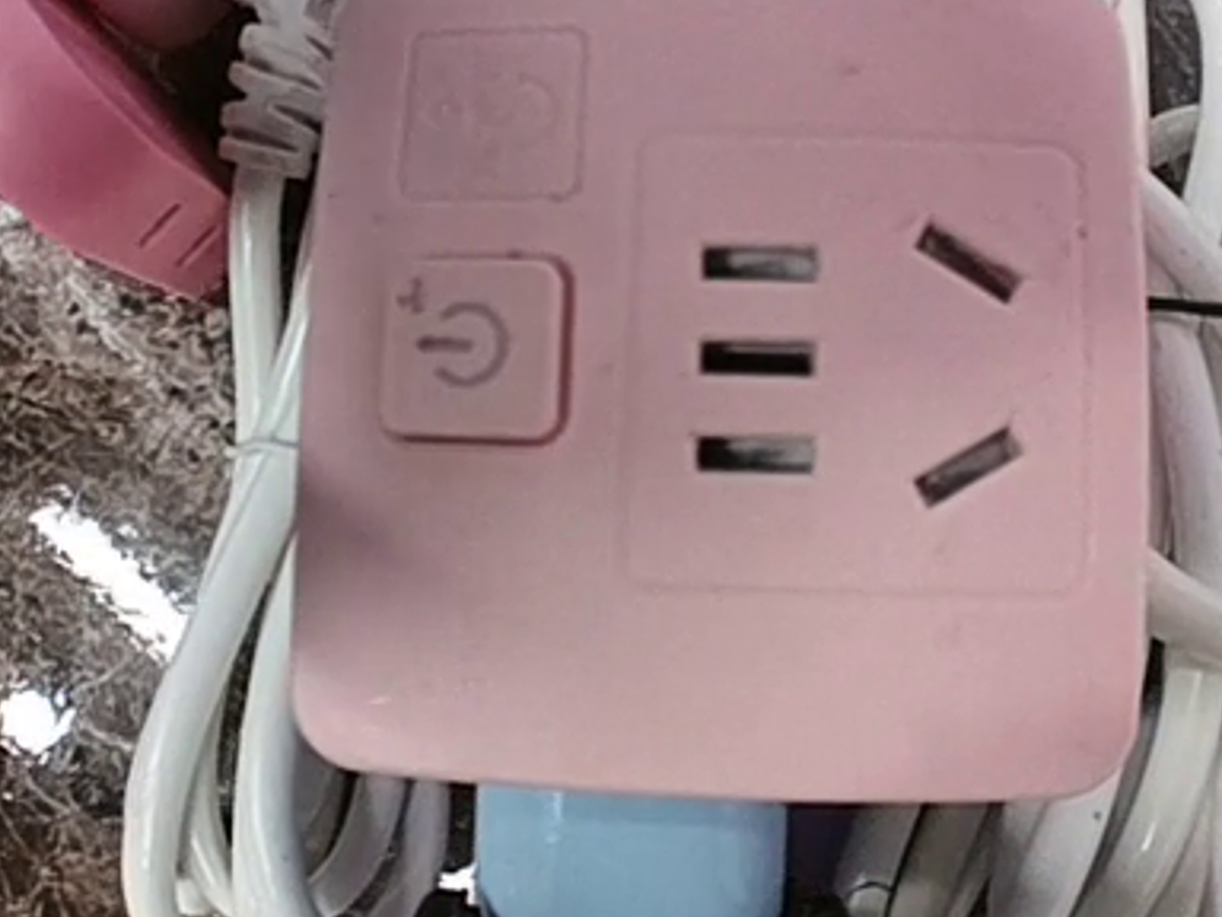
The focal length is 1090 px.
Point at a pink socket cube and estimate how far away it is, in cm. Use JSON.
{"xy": [727, 479], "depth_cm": 6.9}
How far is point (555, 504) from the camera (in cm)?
7.0
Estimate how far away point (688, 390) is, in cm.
7.0
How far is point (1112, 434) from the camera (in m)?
0.067
